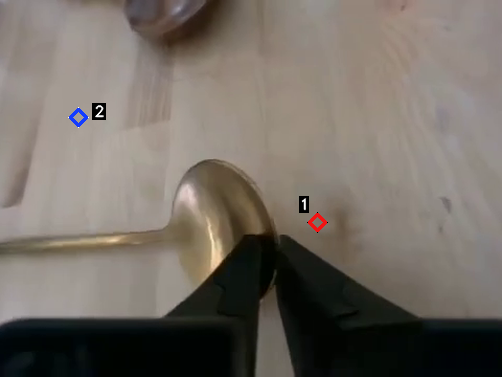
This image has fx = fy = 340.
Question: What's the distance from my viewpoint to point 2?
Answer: 18.5 cm

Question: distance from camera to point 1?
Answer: 11.8 cm

